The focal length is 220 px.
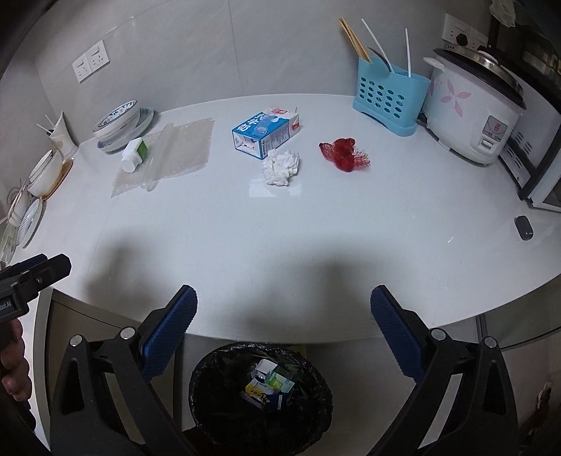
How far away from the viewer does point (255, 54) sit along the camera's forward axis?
1.266ft

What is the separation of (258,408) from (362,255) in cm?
56.4

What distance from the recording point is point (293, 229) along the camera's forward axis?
0.261m

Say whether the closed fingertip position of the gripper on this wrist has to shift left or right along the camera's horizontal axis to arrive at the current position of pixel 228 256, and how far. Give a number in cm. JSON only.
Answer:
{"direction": "left", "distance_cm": 6.8}

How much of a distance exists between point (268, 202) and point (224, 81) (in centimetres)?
39.9

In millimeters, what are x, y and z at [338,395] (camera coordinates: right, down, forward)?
(240, 762, 749)

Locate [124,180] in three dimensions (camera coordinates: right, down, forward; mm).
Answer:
(-323, -97, 338)

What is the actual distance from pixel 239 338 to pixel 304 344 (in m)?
0.065

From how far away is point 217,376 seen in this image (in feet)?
1.195

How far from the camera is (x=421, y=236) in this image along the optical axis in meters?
0.247

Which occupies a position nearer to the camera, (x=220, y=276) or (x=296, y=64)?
(x=220, y=276)

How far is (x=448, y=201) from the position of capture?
0.278 meters

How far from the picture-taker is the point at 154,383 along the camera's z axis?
0.585 meters

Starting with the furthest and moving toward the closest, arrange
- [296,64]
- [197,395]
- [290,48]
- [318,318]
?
[296,64] > [290,48] > [197,395] > [318,318]

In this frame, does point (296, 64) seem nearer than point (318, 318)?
No

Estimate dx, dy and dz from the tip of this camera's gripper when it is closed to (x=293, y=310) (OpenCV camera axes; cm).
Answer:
(0.7, 4.7, 8.0)

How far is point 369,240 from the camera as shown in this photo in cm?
24.9

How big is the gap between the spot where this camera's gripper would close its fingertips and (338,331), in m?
0.107

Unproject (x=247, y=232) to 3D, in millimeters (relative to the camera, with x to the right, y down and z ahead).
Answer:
(-47, 4, 262)

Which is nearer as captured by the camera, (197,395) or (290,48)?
(197,395)

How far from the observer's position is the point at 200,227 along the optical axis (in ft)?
0.880

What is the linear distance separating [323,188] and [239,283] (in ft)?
0.555

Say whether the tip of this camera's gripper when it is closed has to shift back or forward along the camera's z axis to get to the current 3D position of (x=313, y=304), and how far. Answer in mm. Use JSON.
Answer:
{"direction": "forward", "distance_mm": 82}

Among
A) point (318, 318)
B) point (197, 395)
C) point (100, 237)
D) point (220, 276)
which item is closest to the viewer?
point (318, 318)

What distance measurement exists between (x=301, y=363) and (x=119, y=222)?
16.07 inches

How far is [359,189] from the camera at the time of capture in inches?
11.53

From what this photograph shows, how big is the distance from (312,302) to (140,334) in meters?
0.176
